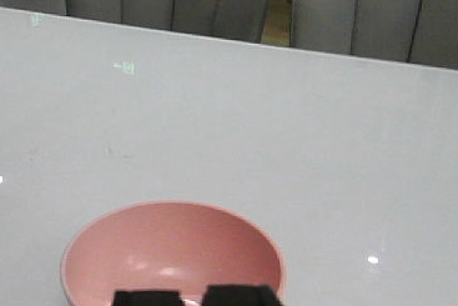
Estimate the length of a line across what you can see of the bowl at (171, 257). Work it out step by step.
True size ≈ 13.3 cm
Edge pixels: (61, 273), (281, 260)
Size in the image = √((281 - 61)² + (273 - 260)²) = 220 px
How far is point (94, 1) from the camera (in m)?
1.390
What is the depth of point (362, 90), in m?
0.766
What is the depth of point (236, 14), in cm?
129.7
